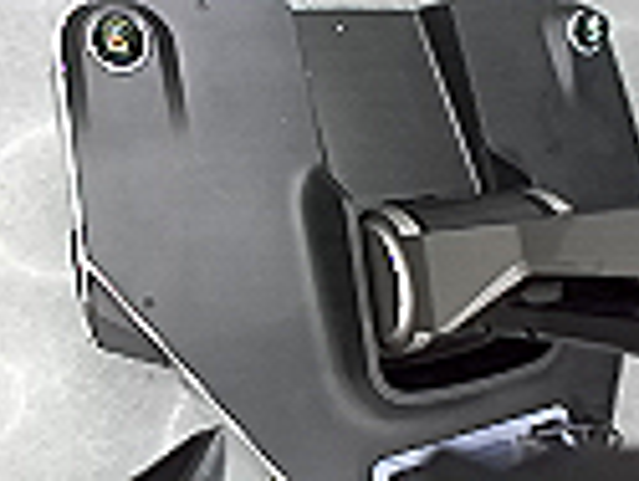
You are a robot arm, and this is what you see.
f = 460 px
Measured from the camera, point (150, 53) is 16.1 inches away.
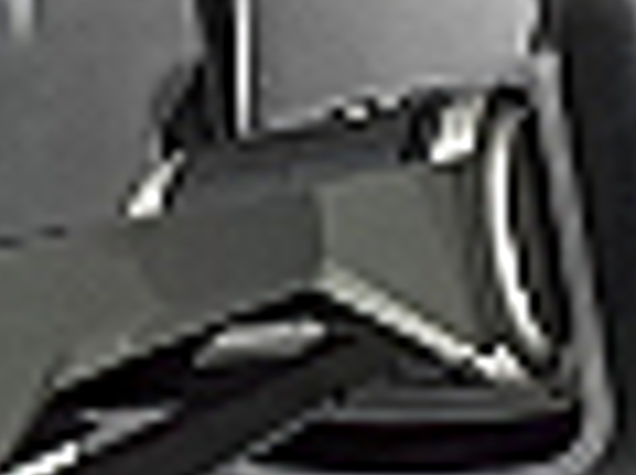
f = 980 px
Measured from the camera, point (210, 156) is 17.2 inches away.
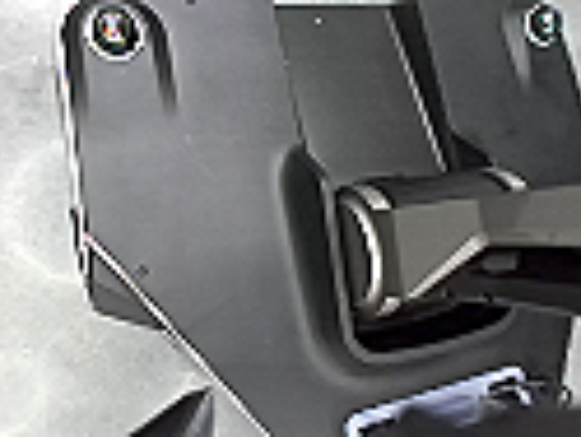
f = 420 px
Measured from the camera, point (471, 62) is 21.2 inches away.
